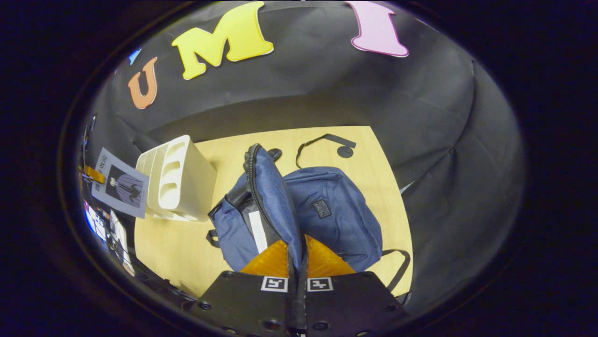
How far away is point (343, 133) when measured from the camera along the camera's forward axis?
557 mm

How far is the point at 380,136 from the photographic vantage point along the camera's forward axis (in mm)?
558

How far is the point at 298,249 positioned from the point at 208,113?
2.032 feet

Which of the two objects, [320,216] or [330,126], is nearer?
[320,216]

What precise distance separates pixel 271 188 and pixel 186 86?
61.2 cm

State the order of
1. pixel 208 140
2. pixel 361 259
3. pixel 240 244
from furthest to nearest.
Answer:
pixel 208 140
pixel 240 244
pixel 361 259

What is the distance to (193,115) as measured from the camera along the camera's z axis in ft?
1.565

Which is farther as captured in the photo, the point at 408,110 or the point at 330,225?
the point at 408,110

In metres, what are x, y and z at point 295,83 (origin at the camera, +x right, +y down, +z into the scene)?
(0.000, -0.339, 0.375)

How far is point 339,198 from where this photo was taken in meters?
0.376

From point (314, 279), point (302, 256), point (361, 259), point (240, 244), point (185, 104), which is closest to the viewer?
point (314, 279)

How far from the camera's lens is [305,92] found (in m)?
0.407

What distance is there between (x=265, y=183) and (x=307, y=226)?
0.253m

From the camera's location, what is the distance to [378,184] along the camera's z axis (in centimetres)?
42.7

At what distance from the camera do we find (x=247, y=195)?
409 millimetres

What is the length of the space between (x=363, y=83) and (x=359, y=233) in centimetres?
49.3

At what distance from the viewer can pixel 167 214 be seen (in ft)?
1.407

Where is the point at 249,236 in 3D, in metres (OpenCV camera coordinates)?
(-0.121, 0.161, 0.379)

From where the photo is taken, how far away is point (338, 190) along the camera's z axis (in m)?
0.388

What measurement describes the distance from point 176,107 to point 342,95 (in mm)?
664

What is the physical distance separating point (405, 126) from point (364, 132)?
0.191m

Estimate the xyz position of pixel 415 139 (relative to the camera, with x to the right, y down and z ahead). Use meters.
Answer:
(0.523, -0.216, 0.496)

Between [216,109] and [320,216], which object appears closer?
[320,216]
